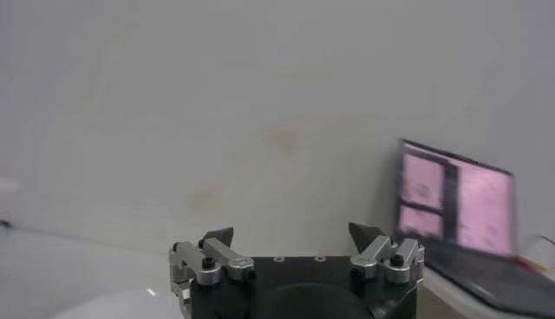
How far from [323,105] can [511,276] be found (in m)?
0.53

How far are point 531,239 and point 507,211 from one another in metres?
0.17

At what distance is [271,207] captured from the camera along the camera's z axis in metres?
0.69

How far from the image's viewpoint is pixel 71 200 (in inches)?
23.43

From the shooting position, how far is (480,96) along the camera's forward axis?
0.79 m

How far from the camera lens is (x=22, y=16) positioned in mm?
572

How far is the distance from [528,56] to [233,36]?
0.84 meters

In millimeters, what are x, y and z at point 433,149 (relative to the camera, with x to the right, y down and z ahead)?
(403, -40, 746)

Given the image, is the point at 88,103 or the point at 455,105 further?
the point at 455,105

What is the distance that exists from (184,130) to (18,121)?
32.8 centimetres

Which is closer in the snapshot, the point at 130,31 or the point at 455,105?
the point at 130,31

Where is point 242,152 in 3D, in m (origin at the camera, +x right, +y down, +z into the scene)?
(-0.087, -0.027, 0.665)

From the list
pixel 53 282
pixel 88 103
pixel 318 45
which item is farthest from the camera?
pixel 318 45

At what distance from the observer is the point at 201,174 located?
0.65 metres

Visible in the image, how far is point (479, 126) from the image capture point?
800 mm

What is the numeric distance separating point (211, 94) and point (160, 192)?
24.6 centimetres

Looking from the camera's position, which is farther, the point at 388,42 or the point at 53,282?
the point at 388,42

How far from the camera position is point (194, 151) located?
0.64m

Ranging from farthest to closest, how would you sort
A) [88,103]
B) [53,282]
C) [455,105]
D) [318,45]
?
[455,105]
[318,45]
[88,103]
[53,282]

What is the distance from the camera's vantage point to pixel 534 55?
2.689 ft

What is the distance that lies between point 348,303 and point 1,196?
74.5 centimetres

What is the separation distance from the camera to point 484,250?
2.283 feet

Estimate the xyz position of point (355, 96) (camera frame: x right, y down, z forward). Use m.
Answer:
(0.189, -0.170, 0.715)
